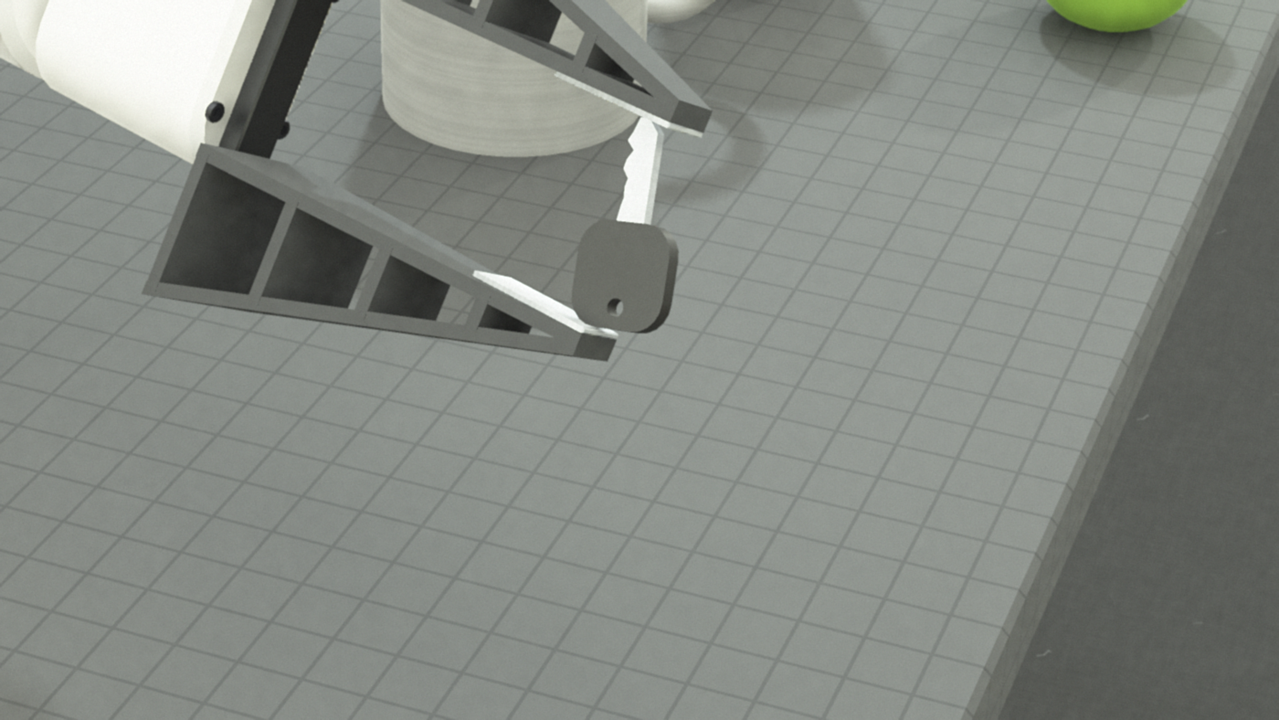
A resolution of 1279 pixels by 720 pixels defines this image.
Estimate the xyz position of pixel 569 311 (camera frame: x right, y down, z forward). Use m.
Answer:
(-0.015, -0.010, 0.590)

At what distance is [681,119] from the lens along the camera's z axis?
1.876 feet

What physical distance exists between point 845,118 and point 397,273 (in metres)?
0.330

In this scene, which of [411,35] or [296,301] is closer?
[296,301]

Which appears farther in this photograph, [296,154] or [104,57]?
[296,154]

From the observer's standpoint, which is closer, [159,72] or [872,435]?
[159,72]

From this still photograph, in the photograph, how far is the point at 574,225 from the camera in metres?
0.839

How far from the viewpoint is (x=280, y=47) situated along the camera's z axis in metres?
0.628

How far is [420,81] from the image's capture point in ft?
2.862

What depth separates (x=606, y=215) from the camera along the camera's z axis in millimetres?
844

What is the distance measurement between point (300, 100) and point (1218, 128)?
297 mm

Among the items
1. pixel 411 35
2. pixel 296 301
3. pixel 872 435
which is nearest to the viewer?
pixel 296 301

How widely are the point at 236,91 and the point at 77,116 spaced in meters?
0.273

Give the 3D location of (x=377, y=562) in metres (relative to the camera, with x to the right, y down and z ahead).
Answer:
(-0.065, 0.050, 0.691)

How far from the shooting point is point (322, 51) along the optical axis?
934mm

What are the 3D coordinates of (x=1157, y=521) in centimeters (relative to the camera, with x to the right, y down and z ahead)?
(42.2, 13.1, 227.5)

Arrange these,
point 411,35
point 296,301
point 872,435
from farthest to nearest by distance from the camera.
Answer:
point 411,35 → point 872,435 → point 296,301

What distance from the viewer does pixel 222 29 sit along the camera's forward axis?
62.3cm

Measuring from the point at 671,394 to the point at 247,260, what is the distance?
157 mm

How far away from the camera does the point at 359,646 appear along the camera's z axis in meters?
0.662

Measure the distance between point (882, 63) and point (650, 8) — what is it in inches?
3.45

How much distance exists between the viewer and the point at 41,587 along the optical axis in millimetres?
679

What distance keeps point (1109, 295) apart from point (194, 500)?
27.5 cm
